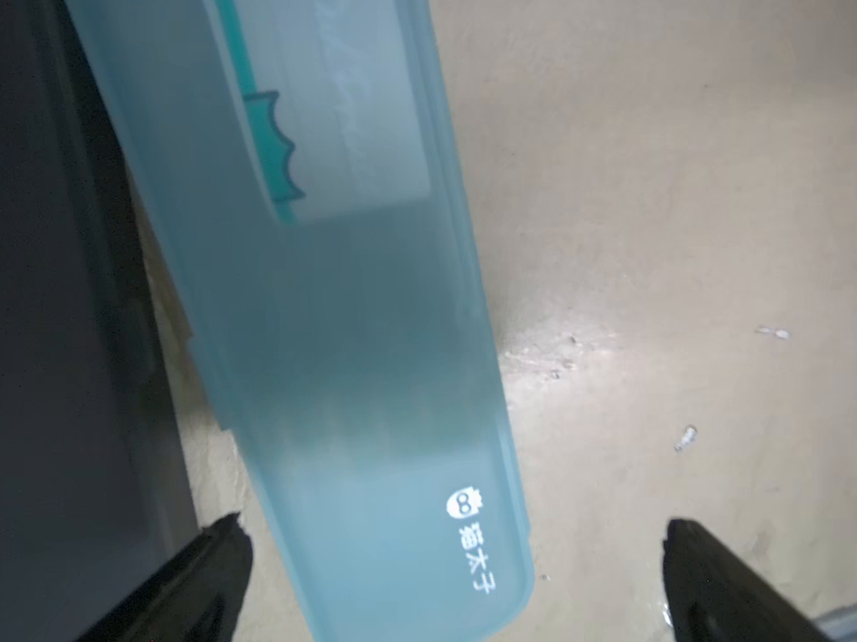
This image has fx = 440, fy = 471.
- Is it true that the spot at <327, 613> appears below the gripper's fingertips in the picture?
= yes
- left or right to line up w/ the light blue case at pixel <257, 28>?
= left
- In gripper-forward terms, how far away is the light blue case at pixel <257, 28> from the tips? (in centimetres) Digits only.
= 4.8
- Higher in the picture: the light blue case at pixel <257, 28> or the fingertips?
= the light blue case at pixel <257, 28>
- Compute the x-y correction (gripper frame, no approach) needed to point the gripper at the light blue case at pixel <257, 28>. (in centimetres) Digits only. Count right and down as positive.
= (-4.5, -9.4)
